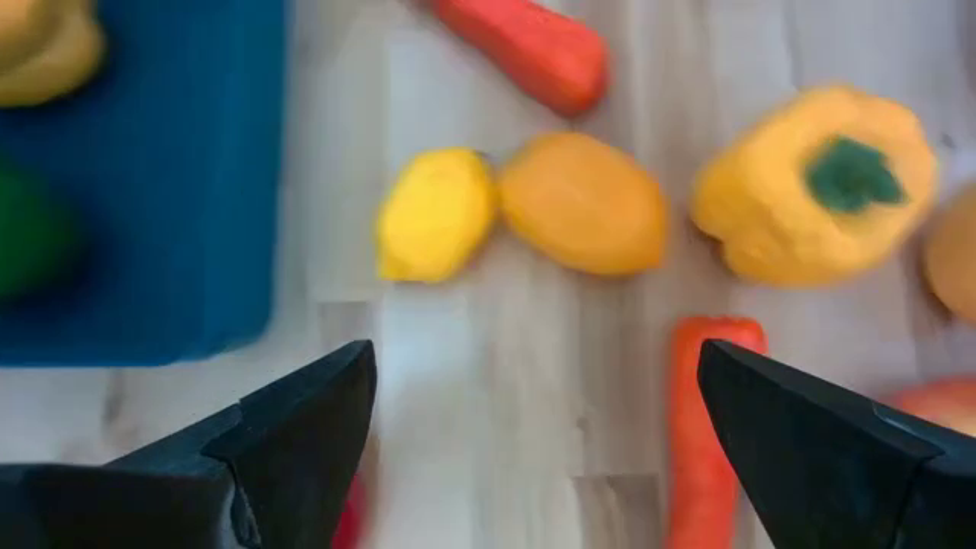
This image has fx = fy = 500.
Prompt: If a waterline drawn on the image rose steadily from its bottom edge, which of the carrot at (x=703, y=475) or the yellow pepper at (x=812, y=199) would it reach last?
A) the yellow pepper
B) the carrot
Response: A

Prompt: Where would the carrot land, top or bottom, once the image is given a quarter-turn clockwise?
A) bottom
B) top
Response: A

